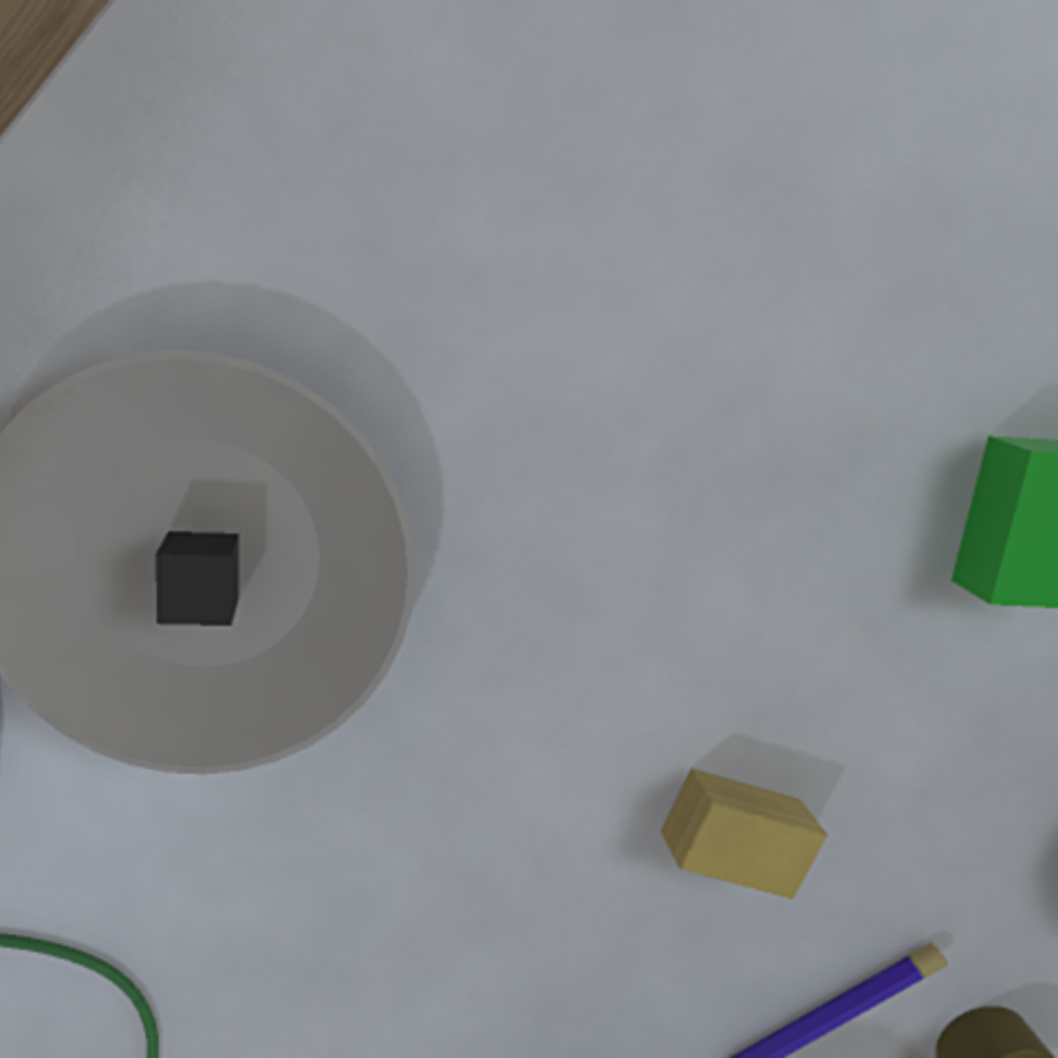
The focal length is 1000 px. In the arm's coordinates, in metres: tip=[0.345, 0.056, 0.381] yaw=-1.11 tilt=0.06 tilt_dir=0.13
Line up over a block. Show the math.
Block: pixel (197, 578)
Where the gripper would land: (367, 393)
Gap right in the picture ≈ -0.061 m
Gap up in the picture ≈ -0.058 m
Picture right, in the arm's axes = (cos(yaw), sin(yaw)) = (cos(-1.11), sin(-1.11)) = (0.445, -0.896)
Picture up, in the arm's axes = (-sin(yaw), cos(yaw)) = (0.896, 0.445)
Move = gap right × picture right + gap up × picture up = -0.061 × (0.445, -0.896) + (-0.058) × (0.896, 0.445) = (-0.079, 0.029) m
Goal = tip + move = (0.345, 0.056) + (-0.079, 0.029) = (0.266, 0.085) m
Distance to move = √((-0.079)² + 0.029²) = 0.084 m
Lined up to begin with (within 0.02 m)? 0.084 ≥ 0.02, so no
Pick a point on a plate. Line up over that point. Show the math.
Plate: pixel (155, 477)
Where the gripper would land: (367, 393)
Gap right in the picture ≈ -0.078 m
Gap up in the picture ≈ -0.028 m
Picture right, in the arm's axes = (cos(yaw), sin(yaw)) = (cos(-1.11), sin(-1.11)) = (0.445, -0.896)
Picture up, in the arm's axes = (-sin(yaw), cos(yaw)) = (0.896, 0.445)
Move = gap right × picture right + gap up × picture up = -0.078 × (0.445, -0.896) + (-0.028) × (0.896, 0.445) = (-0.060, 0.057) m
Goal = tip + move = (0.345, 0.056) + (-0.060, 0.057) = (0.285, 0.113) m
Distance to move = √((-0.060)² + 0.057²) = 0.083 m
Lined up to begin with (within 0.02 m)? 0.083 ≥ 0.02, so no
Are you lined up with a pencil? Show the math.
Pencil: pixel (849, 1003)
Where the gripper would land: (367, 393)
Gap right in the picture ≈ 0.212 m
Gap up in the picture ≈ -0.277 m
Picture right, in the arm's axes = (cos(yaw), sin(yaw)) = (cos(-1.11), sin(-1.11)) = (0.445, -0.896)
Picture up, in the arm's axes = (-sin(yaw), cos(yaw)) = (0.896, 0.445)
Move = gap right × picture right + gap up × picture up = 0.212 × (0.445, -0.896) + (-0.277) × (0.896, 0.445) = (-0.154, -0.313) m
Goal = tip + move = (0.345, 0.056) + (-0.154, -0.313) = (0.191, -0.257) m
Distance to move = √((-0.154)² + (-0.313)²) = 0.349 m
Lined up (within 0.02 m)? 0.349 ≥ 0.02, so no
